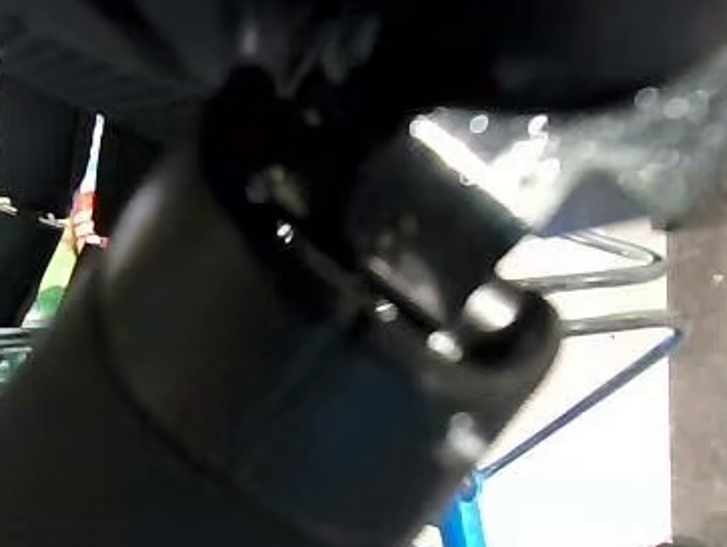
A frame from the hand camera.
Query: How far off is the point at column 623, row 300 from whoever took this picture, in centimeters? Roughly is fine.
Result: 83 cm
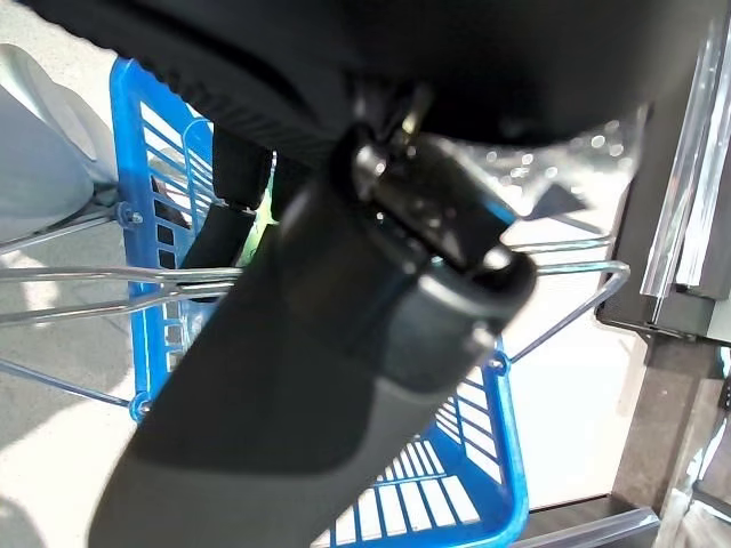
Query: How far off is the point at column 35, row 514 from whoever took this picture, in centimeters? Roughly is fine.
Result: 44 cm
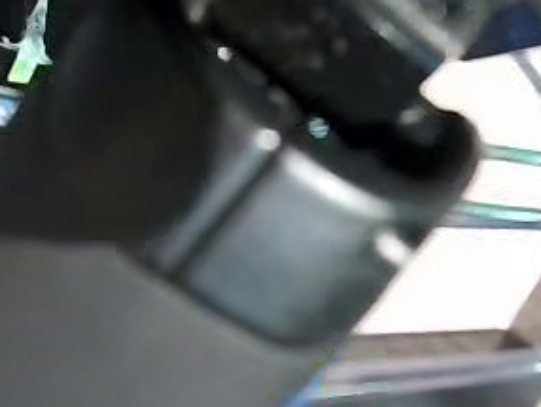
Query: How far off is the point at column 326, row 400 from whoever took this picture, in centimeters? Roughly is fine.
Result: 88 cm
